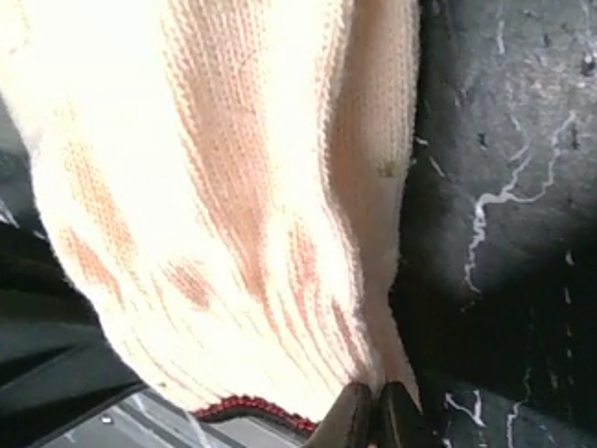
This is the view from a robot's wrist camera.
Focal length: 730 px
The surface at x=282, y=281 lies at a distance from the surface at x=194, y=185 of about 2.3 cm.
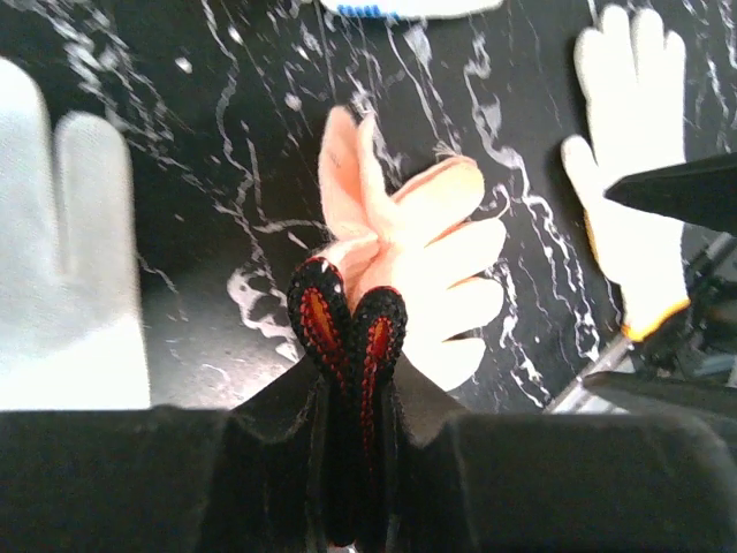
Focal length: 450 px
The surface at x=37, y=345 lies at a distance from the surface at x=318, y=409 of about 14.6 cm.
